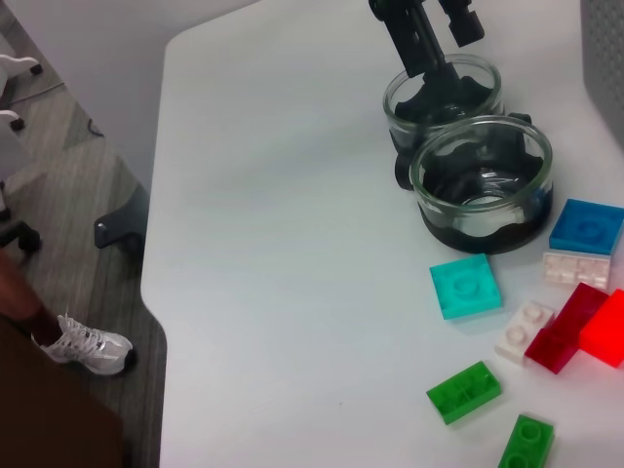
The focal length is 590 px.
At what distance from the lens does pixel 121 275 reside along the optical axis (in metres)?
1.51

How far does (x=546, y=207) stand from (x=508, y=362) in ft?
0.30

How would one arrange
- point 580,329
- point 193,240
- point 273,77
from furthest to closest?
point 273,77 > point 193,240 > point 580,329

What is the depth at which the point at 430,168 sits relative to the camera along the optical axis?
0.36 meters

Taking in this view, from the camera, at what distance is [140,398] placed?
4.134 feet

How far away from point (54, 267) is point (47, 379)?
683mm

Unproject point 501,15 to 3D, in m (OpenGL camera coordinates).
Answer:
(0.150, 0.181, -0.486)

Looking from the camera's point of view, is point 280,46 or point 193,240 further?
point 280,46

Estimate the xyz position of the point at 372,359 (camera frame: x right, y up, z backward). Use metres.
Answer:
(0.030, -0.067, -0.324)

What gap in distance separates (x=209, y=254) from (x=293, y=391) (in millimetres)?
133

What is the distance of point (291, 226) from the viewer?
1.344 feet

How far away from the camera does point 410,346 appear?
32.2 cm

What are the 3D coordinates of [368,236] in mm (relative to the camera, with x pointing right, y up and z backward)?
(33, 1, -381)

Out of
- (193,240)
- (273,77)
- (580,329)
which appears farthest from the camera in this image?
(273,77)

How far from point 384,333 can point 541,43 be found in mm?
264

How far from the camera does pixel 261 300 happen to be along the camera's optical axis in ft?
1.23

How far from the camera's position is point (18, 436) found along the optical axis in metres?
0.88

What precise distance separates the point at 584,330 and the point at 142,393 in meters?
1.14

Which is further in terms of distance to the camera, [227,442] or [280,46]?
[280,46]

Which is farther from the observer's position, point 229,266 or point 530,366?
point 229,266

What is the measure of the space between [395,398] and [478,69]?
220mm

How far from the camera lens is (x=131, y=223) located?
1.44 m

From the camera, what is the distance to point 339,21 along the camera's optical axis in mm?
563
